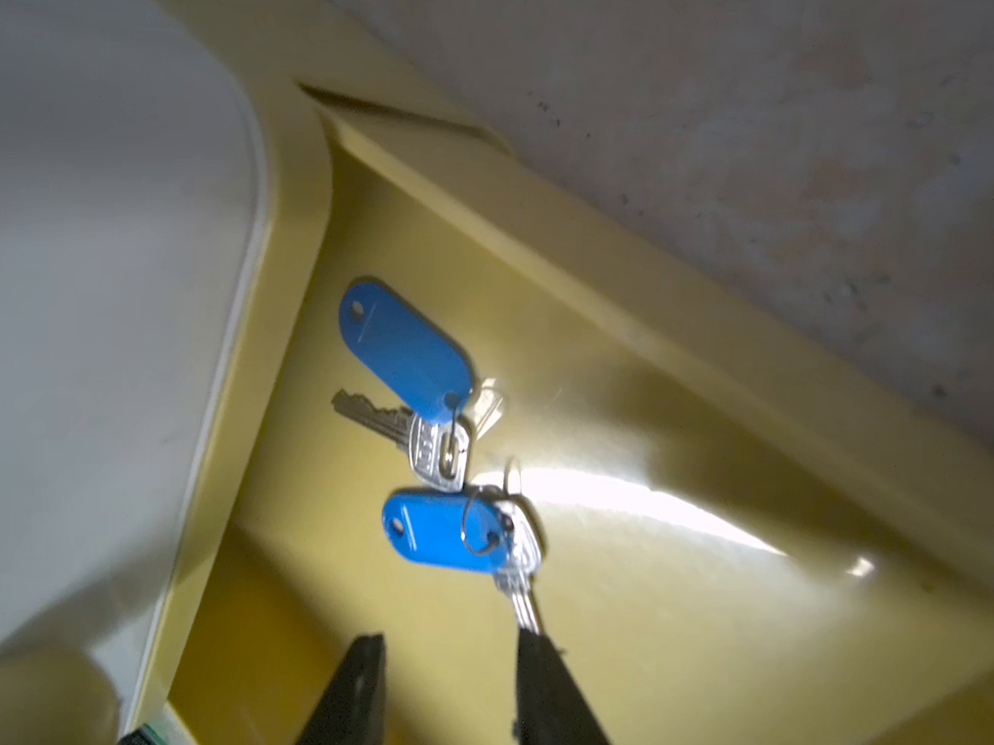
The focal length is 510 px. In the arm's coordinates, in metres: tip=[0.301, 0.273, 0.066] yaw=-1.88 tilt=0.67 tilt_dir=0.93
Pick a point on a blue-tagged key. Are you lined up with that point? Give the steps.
Blue-tagged key: pixel (390, 336)
Going straight down, the gripper lands at: (563, 528)
Offset right in the image ≈ -0.053 m
Offset up in the image ≈ 0.045 m
Image right, in the arm's axes = (cos(yaw), sin(yaw)) = (cos(-1.88), sin(-1.88)) = (-0.304, -0.953)
Image up, in the arm's axes = (-sin(yaw), cos(yaw)) = (0.953, -0.304)
Move = offset right × image right + offset up × image up = -0.053 × (-0.304, -0.953) + 0.045 × (0.953, -0.304) = (0.059, 0.037) m
Target = tip + move = (0.301, 0.273) + (0.059, 0.037) = (0.360, 0.310) m
Distance to move = √(0.059² + 0.037²) = 0.070 m
Lined up (within 0.02 m)? 0.070 ≥ 0.02, so no
